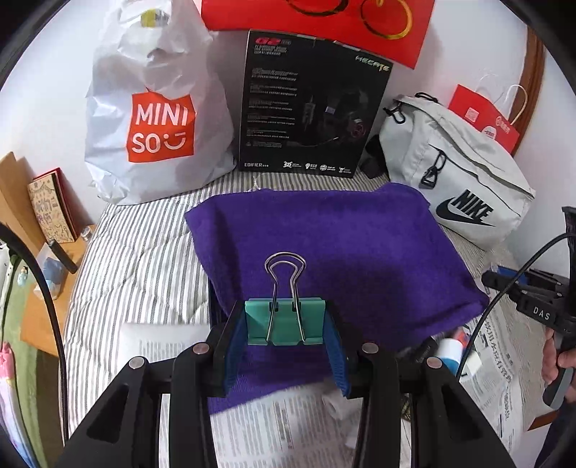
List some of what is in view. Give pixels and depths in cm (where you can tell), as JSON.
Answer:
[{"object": "wooden bedside table", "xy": [42, 324]}, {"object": "teal binder clip", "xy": [284, 322], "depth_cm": 11.0}, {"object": "striped bed", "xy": [137, 259], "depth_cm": 22.8}, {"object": "white charger", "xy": [472, 364]}, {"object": "white Miniso bag", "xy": [155, 119], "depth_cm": 17.9}, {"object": "red paper bag", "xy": [486, 119]}]

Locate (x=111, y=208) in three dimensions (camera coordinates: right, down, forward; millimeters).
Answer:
(-278, -67, 269)

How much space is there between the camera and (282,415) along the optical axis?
0.502 feet

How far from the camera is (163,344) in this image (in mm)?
172

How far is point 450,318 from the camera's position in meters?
0.190

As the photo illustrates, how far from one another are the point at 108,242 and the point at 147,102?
0.189 meters

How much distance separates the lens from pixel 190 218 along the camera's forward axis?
232mm

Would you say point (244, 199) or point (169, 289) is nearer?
point (169, 289)

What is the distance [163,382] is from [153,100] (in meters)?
0.249

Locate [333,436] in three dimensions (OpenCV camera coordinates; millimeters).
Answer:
(44, 168, 142)

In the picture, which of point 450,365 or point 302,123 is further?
point 302,123

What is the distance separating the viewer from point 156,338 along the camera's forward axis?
0.173 m

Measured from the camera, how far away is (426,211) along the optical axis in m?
0.303

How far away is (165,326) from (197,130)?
0.692 feet

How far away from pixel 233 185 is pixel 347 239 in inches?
7.50

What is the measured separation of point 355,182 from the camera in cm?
38.5

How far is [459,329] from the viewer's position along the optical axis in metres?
0.202

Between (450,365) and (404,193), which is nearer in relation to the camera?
(450,365)
